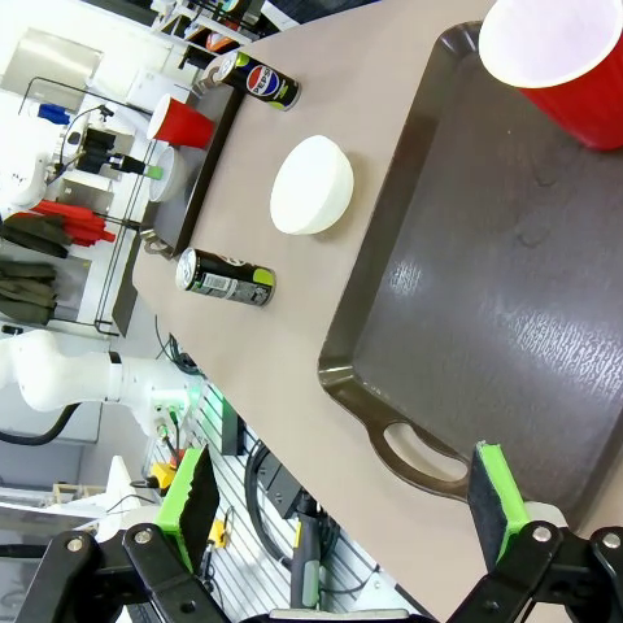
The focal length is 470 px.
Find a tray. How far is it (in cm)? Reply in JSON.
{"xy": [506, 312], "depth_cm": 33.9}
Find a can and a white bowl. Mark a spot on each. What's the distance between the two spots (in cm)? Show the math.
Can: at (204, 273), depth ≈ 52.3 cm
White bowl: at (313, 182), depth ≈ 47.9 cm
Gap across the image ≈ 15.6 cm
Depth gap = 52.3 - 47.9 = 4.4 cm
Distance = sqrt(gap across the image^2 + depth gap^2) = sqrt(15.6^2 + 4.4^2) = 16.2 cm
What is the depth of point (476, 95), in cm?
38.9
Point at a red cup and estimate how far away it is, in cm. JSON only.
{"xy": [178, 123], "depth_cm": 78.1}
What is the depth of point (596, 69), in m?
0.196
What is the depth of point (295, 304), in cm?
54.9
